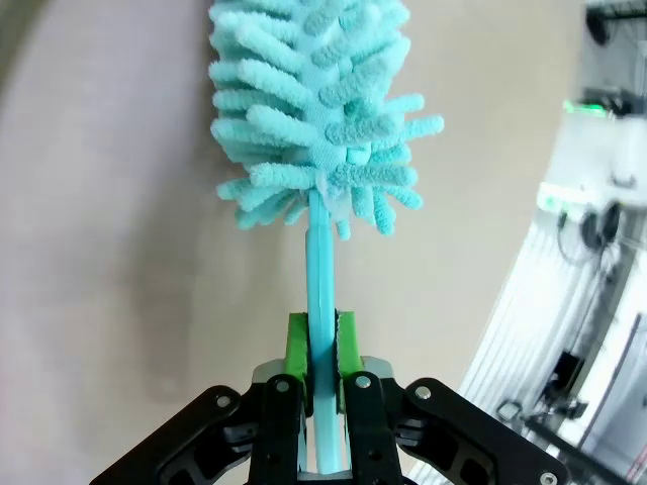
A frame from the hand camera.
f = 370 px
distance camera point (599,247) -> 609 mm.
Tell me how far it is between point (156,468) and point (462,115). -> 272 mm.
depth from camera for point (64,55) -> 142 mm.
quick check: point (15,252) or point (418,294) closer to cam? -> Point (15,252).
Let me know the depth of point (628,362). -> 640 mm.
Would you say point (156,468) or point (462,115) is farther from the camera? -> Point (462,115).
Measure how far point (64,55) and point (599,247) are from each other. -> 858 mm.
